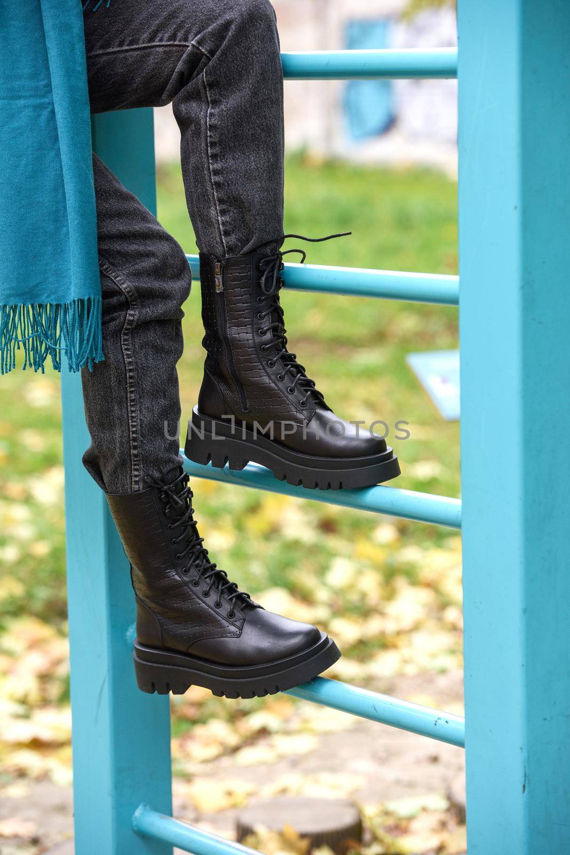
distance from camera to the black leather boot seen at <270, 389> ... 2.1 metres
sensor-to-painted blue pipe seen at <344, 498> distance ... 2.1 metres
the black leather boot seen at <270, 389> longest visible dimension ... 0.3 metres
